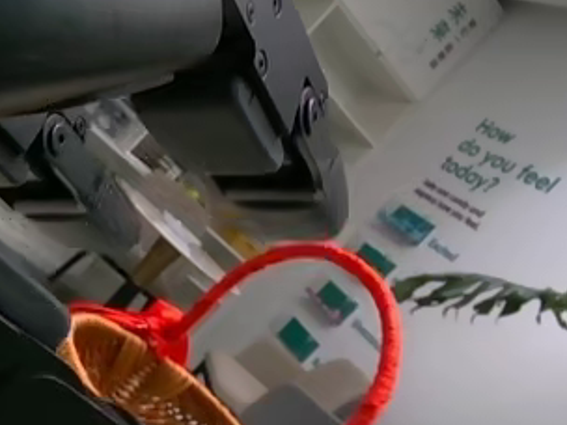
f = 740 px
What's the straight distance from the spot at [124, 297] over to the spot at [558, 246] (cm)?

189.7 cm

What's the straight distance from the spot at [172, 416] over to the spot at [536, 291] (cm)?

174.1 cm

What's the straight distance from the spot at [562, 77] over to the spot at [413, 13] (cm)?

87.7 cm

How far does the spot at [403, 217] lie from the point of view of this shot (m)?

3.939 m

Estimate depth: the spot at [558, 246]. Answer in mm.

3294 mm

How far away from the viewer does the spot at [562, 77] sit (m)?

3.806 m

